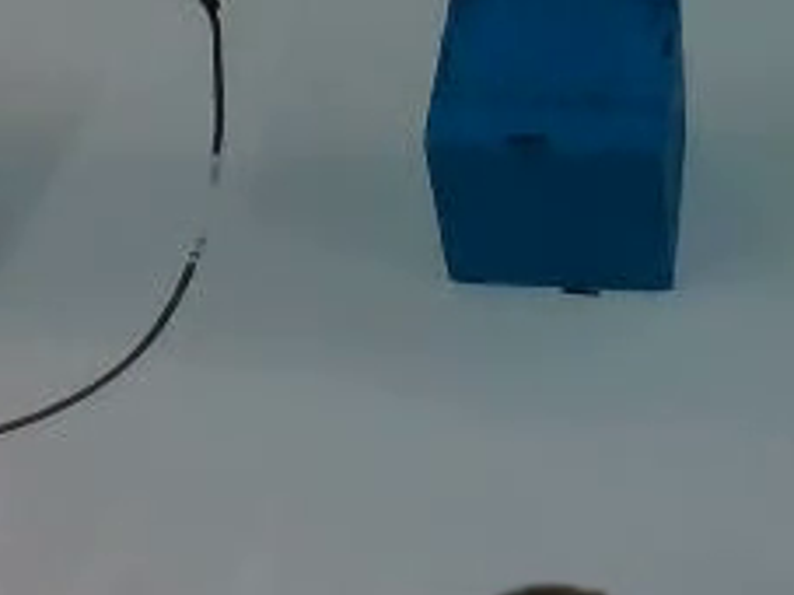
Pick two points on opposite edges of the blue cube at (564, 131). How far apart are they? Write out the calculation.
Actual span ~ 5.2 cm
Edge pixels: (428, 126), (684, 136)
Span in the image = sqrt((684 - 428)**2 + (136 - 126)**2) = 256 px
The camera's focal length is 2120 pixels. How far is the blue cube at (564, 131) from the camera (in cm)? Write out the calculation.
Distance from the camera = focal length * actual span / span in the image = 2120 * 5.2 / 256 = 43.1 cm
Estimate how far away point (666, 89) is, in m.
0.436
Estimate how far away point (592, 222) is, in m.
0.446
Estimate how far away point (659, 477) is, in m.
0.436
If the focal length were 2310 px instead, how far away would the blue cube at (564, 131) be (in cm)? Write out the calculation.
Distance from the camera = focal length * actual span / span in the image = 2310 * 5.2 / 256 = 46.9 cm
